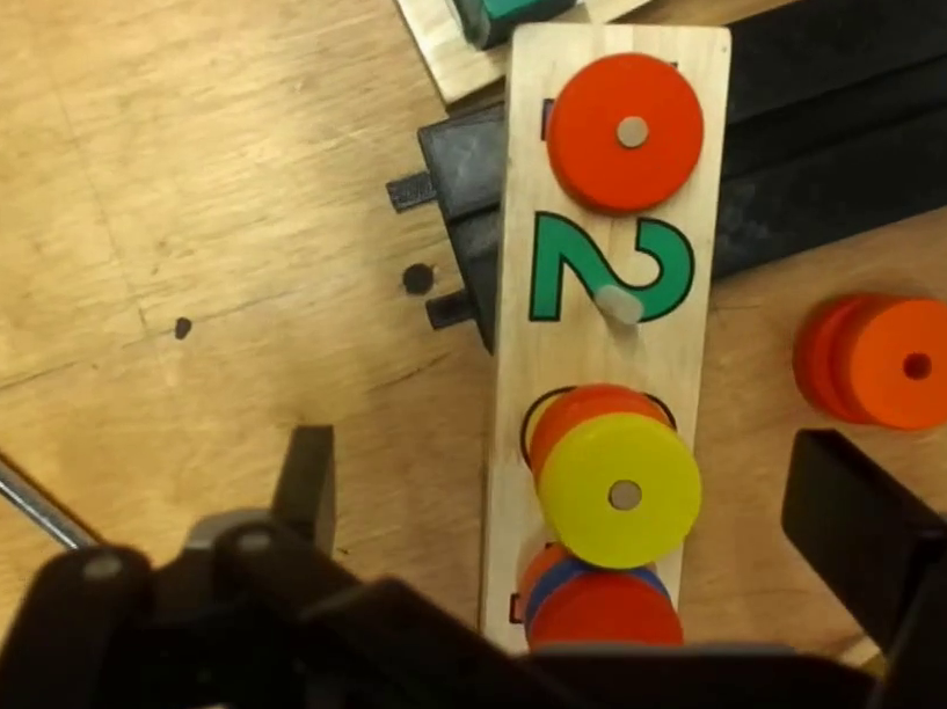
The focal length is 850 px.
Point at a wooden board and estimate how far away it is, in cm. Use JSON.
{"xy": [573, 350], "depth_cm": 21.9}
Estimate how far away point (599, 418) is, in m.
0.20
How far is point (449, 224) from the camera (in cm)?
23.6
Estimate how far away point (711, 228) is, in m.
0.21
